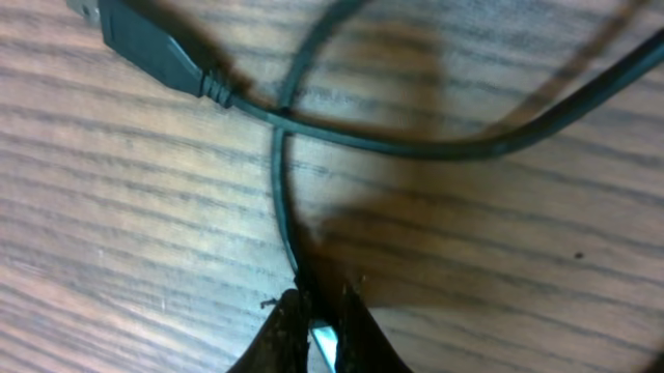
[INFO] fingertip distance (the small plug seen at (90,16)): 10.2 centimeters
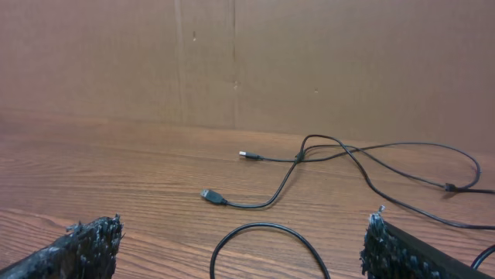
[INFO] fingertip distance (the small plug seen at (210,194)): 31.1 centimeters
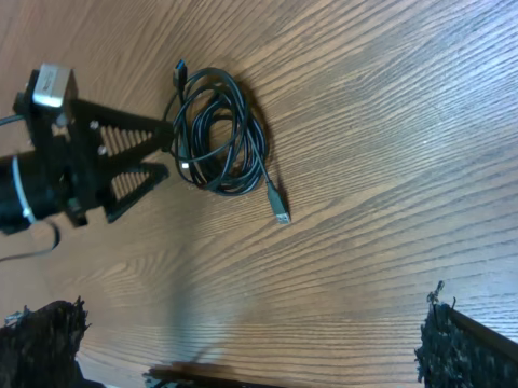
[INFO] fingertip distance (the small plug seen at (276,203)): 26.2 centimeters
